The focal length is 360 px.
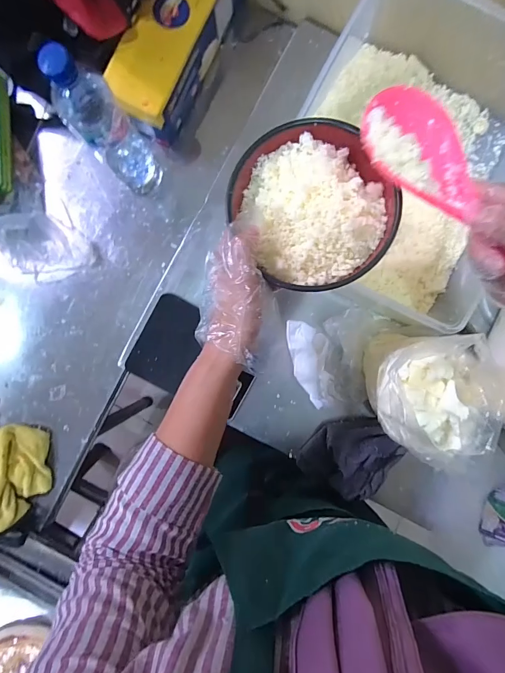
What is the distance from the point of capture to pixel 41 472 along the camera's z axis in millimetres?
555

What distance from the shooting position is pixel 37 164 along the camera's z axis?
573 mm

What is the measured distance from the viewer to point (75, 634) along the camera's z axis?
0.765 feet

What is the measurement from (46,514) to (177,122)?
653mm

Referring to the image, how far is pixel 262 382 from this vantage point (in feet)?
1.777

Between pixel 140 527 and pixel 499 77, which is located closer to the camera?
pixel 140 527

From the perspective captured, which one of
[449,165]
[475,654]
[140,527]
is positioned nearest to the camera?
[475,654]

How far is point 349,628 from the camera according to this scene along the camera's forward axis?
0.186m

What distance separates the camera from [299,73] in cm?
54.7

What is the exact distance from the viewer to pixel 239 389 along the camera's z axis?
531 millimetres

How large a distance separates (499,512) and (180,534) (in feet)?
1.580

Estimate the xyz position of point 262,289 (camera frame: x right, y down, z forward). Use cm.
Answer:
(0.8, -3.9, 29.6)

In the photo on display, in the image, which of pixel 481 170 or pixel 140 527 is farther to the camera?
pixel 481 170

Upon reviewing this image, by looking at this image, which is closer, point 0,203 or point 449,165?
point 449,165

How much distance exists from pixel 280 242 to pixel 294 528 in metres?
0.285

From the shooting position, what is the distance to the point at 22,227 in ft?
1.751

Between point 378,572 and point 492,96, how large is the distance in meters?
0.636

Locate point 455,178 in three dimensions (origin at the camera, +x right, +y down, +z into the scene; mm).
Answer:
(150, -117, 265)

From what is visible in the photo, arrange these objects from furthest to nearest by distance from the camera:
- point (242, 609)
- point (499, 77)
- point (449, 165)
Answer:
1. point (499, 77)
2. point (449, 165)
3. point (242, 609)

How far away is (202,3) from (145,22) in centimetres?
8.2

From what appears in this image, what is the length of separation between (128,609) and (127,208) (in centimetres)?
52.0

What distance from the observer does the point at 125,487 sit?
12.54 inches

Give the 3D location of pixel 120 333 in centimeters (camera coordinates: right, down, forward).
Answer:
(-21.0, -0.5, 56.6)
